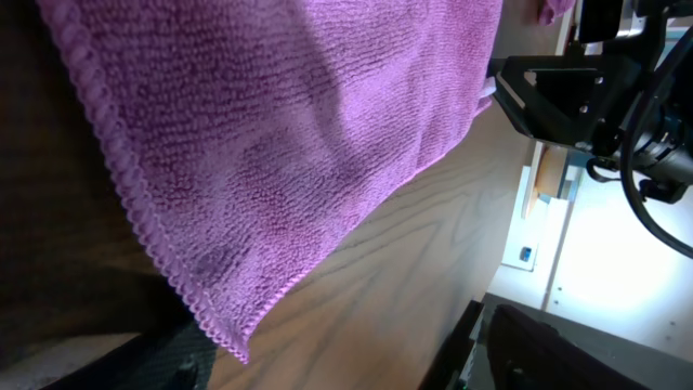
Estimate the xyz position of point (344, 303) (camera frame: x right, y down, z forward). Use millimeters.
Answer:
(-2, 52, 171)

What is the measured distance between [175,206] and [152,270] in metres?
0.018

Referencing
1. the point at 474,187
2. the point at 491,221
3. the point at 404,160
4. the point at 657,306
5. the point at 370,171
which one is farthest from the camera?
the point at 657,306

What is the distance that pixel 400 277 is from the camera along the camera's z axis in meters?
0.232

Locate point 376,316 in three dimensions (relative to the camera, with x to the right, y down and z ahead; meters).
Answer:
(0.016, 0.073, 0.211)

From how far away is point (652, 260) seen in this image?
10.165 ft

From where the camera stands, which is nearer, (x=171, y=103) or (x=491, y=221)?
(x=171, y=103)

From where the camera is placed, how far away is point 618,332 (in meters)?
3.294

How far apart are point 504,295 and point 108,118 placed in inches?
166.03

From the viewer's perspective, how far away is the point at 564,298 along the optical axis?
349.8 centimetres

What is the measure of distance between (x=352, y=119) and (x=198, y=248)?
7.2 centimetres

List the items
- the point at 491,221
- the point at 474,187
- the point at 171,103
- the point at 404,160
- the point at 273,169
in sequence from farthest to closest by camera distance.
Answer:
the point at 491,221 > the point at 474,187 > the point at 404,160 > the point at 273,169 > the point at 171,103

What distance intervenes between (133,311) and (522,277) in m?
4.149

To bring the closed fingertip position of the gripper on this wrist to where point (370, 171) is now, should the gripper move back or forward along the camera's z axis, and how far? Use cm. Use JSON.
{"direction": "forward", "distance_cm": 4.7}

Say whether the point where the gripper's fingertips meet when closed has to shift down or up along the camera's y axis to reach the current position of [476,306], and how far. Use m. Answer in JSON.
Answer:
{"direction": "down", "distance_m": 0.142}

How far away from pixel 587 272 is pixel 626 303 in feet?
1.325

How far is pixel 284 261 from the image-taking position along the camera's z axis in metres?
0.111

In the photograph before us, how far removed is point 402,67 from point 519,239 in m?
3.976

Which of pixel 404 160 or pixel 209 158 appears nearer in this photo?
pixel 209 158

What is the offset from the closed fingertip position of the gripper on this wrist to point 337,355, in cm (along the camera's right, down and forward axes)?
(-0.5, 4.7, 8.1)

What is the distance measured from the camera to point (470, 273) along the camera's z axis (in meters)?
0.484

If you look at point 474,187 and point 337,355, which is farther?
point 474,187

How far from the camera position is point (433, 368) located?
408mm

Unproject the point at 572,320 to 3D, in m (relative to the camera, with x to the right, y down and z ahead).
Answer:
(2.196, 1.225, 3.432)

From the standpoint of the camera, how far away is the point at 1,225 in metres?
0.056

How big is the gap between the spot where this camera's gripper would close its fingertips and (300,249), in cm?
3.0

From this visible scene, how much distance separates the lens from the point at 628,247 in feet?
10.433
